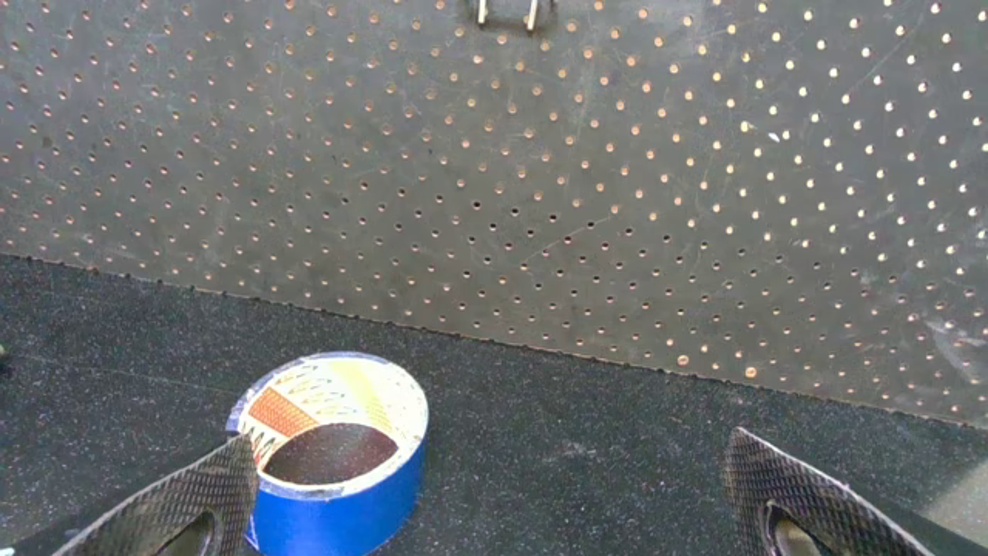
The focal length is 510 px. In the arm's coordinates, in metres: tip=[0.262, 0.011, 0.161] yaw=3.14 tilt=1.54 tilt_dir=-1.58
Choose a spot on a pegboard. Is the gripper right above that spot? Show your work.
Pegboard: at (656, 184)
Going straight down, the gripper lands: below the picture
Error right in the picture ~ 0.103 m
Error up in the picture ~ 0.236 m
Picture right, in the arm's axes = (cos(yaw), sin(yaw)) = (cos(3.14), sin(3.14)) = (-1.000, 0.002)
Picture up, in the arm's axes = (-sin(yaw), cos(yaw)) = (-0.002, -1.000)
Move = error right * picture right + error up * picture up = 0.103 * (-1.000, 0.002) + 0.236 * (-0.002, -1.000) = (-0.103, -0.236) m
Target = tip + move = (0.262, 0.011) + (-0.103, -0.236) = (0.159, -0.225) m
Length of the move = sqrt((-0.103)**2 + (-0.236)**2) = 0.257 m
Lined up (within 0.02 m)? 0.257 >= 0.02, so no
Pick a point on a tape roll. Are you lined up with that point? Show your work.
Tape roll: at (331, 416)
Going straight down, the gripper lands: below the picture
Error right in the picture ~ -0.072 m
Error up in the picture ~ 0.136 m
Picture right, in the arm's axes = (cos(yaw), sin(yaw)) = (cos(3.14), sin(3.14)) = (-1.000, 0.002)
Picture up, in the arm's axes = (-sin(yaw), cos(yaw)) = (-0.002, -1.000)
Move = error right * picture right + error up * picture up = -0.072 * (-1.000, 0.002) + 0.136 * (-0.002, -1.000) = (0.072, -0.136) m
Target = tip + move = (0.262, 0.011) + (0.072, -0.136) = (0.334, -0.125) m
Length of the move = sqrt(0.072**2 + (-0.136)**2) = 0.154 m
Lined up (within 0.02 m)? 0.154 >= 0.02, so no
